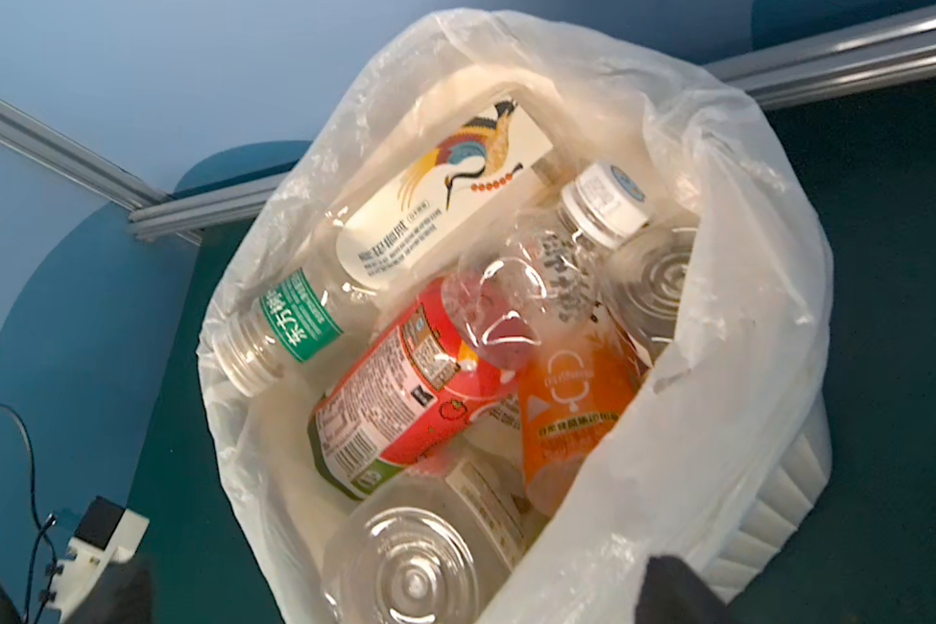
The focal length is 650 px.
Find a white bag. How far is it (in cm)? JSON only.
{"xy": [703, 479], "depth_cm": 19.5}
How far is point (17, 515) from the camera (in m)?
0.780
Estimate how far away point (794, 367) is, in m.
0.198
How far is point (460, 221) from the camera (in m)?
0.323
